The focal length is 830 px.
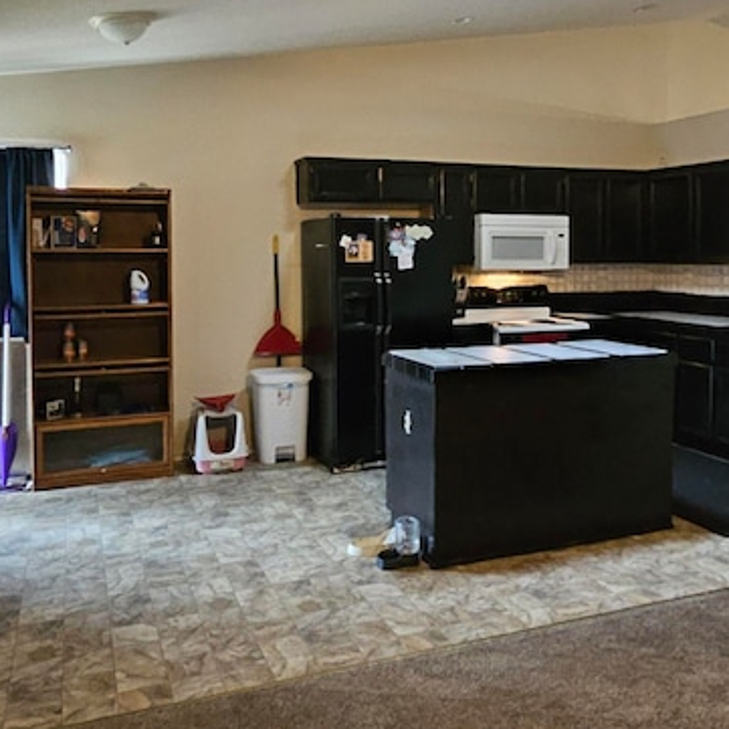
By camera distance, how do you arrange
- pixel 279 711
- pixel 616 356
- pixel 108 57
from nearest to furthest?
pixel 279 711 → pixel 616 356 → pixel 108 57

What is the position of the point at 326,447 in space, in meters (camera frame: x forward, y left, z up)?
(5.44, 0.24, -0.51)

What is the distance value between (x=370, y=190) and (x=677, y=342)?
2.42 meters

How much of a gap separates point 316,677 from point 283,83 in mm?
4016

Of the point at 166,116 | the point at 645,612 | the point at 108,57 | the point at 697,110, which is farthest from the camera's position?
the point at 697,110

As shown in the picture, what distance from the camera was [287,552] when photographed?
3935 millimetres

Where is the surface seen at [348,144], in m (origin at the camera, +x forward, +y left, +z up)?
(5.74, 0.11, 1.56)

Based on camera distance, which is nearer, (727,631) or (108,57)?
(727,631)

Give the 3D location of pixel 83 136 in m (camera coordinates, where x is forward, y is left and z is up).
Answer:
(5.19, 1.74, 1.44)

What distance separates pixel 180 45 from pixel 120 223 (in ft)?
4.55

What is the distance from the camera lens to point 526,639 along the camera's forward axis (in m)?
3.02

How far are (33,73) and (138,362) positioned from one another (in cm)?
185

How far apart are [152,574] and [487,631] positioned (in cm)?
149

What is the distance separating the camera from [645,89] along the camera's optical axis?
6.43 meters

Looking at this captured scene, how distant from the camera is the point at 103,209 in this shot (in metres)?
5.28

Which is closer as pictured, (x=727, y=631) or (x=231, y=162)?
(x=727, y=631)

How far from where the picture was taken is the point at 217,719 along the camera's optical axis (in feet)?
8.55

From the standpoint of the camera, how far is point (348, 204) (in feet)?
18.6

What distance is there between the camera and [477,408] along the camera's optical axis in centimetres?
362

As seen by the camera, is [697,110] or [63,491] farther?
[697,110]

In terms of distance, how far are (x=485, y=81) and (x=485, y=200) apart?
95 centimetres

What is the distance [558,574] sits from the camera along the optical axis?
3569 millimetres

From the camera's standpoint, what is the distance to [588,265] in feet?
21.5
